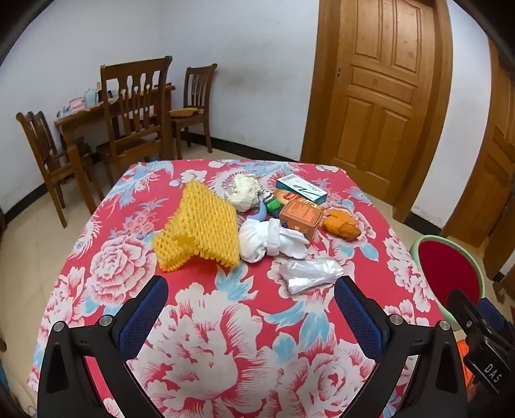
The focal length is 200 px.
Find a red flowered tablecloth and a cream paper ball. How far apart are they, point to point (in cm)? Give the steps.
Red flowered tablecloth: pixel (225, 322), depth: about 18.3 cm
Cream paper ball: pixel (245, 191), depth: about 29.7 cm
Gap across the image: about 14.7 cm
Depth gap = 29.7 - 18.3 = 11.4 cm
Straight-line distance = sqrt(gap across the image^2 + depth gap^2) = sqrt(14.7^2 + 11.4^2) = 18.6 cm
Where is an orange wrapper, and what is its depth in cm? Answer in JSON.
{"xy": [341, 225], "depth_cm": 27.2}
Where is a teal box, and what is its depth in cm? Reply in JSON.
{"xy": [301, 188], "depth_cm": 35.7}
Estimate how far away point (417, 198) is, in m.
1.075
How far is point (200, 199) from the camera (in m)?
0.199
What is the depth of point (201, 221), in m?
0.190
